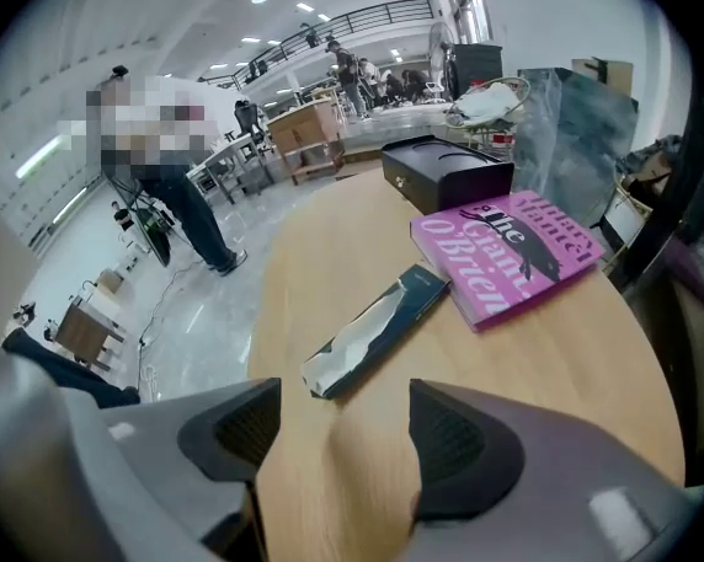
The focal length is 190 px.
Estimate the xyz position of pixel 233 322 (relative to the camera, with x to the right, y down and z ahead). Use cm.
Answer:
(-63.5, 22.2, 87.4)

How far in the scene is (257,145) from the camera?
2558 millimetres

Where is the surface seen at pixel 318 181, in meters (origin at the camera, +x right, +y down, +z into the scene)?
(-0.341, -1.040, 1.797)

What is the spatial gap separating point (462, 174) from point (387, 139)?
1907 millimetres

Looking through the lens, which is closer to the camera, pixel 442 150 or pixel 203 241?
pixel 442 150

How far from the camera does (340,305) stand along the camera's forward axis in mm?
223

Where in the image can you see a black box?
(447, 171)

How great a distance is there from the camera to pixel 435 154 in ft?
0.95

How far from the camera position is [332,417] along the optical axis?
145 mm

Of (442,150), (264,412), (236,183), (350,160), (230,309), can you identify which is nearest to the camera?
(264,412)

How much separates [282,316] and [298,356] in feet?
0.21

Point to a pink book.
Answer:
(517, 250)

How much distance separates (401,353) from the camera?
169 mm

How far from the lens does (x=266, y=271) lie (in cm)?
30.9

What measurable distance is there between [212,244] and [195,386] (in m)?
0.89

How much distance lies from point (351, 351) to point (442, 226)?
186 millimetres

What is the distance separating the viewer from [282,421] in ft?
0.49

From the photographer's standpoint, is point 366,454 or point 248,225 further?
point 248,225

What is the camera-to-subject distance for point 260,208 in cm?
180.2
